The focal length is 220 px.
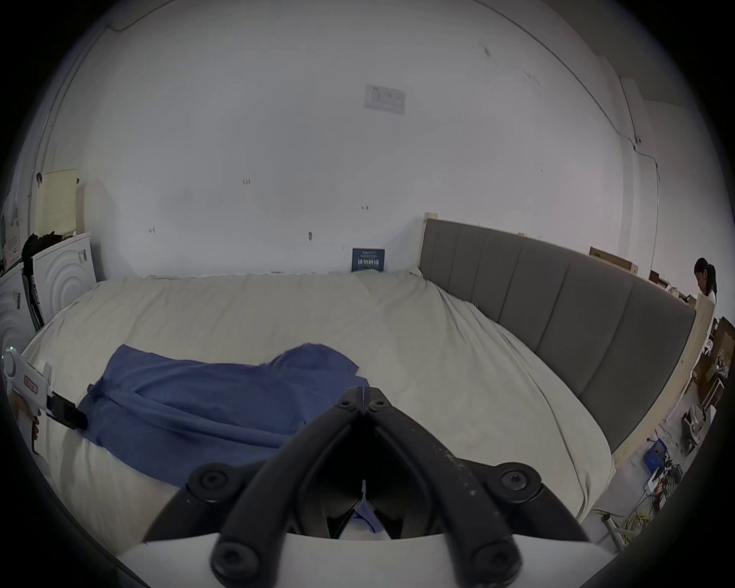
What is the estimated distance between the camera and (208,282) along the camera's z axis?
2.616ft

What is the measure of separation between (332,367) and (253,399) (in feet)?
0.52

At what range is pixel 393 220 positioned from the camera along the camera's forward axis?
1105mm

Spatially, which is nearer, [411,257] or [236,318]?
[236,318]

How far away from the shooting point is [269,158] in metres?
0.85

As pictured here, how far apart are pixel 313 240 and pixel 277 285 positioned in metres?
0.33

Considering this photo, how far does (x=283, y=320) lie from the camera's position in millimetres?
571

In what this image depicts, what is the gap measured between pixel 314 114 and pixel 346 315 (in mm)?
981

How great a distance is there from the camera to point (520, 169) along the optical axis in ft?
3.66

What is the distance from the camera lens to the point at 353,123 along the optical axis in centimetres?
86.5

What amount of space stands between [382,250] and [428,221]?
0.29m

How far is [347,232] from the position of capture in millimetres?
1078

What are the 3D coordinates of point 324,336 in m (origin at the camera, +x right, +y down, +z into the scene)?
(-0.105, 0.101, 0.516)

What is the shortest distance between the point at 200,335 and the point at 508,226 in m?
1.73

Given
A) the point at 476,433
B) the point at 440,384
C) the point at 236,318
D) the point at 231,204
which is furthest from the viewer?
the point at 231,204

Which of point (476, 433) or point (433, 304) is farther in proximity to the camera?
point (433, 304)

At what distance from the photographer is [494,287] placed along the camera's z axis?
582mm

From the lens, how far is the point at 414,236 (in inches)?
45.72

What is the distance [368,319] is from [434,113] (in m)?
1.19

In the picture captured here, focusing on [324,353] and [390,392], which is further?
[324,353]

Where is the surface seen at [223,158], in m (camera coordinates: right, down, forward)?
(-0.713, -0.673, 0.780)

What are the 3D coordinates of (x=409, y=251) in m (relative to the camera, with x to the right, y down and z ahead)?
(0.234, -0.243, 1.187)

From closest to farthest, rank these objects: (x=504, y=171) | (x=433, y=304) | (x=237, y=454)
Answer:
1. (x=237, y=454)
2. (x=433, y=304)
3. (x=504, y=171)
